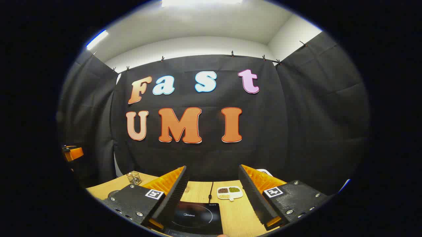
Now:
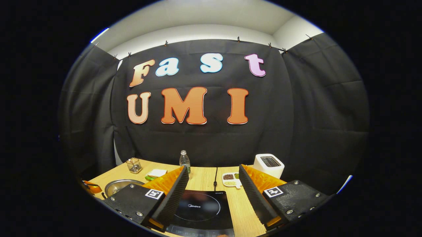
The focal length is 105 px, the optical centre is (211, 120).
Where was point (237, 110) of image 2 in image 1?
[231, 129]
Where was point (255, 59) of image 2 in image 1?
[248, 75]
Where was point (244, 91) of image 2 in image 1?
[238, 110]
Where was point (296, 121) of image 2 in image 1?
[290, 135]
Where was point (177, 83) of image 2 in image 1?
[173, 103]
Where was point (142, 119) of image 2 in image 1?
[141, 137]
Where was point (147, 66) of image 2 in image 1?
[144, 83]
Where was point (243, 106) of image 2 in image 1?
[236, 124]
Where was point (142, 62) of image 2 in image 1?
[140, 78]
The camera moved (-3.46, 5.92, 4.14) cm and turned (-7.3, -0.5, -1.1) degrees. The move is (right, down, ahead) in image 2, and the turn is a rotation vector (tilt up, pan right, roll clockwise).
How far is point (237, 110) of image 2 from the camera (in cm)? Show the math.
Same point in image 1: (231, 129)
Lens distortion: small
With the camera's turn undone = (231, 129) rotated by (7.3, 0.5, 1.1) degrees = (232, 116)
Parallax in y = 116 - 110 = 6 px, too small to triangulate
Estimated depth ≈ 75.0 cm
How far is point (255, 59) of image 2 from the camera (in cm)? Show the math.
Same point in image 1: (248, 75)
Lens distortion: too large to triangulate
Estimated depth ≈ 73.9 cm
